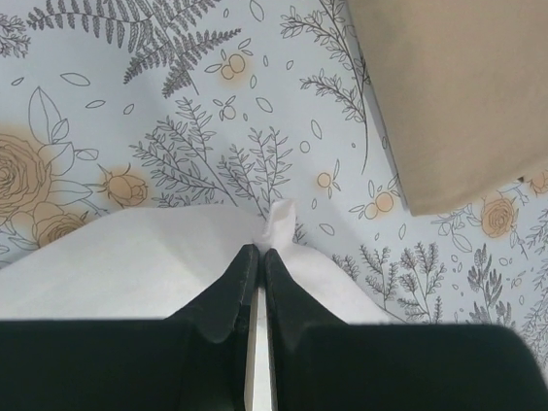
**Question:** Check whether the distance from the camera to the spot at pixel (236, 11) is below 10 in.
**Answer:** Yes

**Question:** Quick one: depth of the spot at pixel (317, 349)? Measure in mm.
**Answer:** 32 mm

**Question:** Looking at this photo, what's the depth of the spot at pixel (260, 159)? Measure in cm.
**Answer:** 20.4 cm

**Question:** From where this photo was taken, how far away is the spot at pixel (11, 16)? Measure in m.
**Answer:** 0.161 m

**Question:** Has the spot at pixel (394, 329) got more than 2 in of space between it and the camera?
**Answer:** No

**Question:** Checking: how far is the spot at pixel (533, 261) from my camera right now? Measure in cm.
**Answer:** 27.4 cm

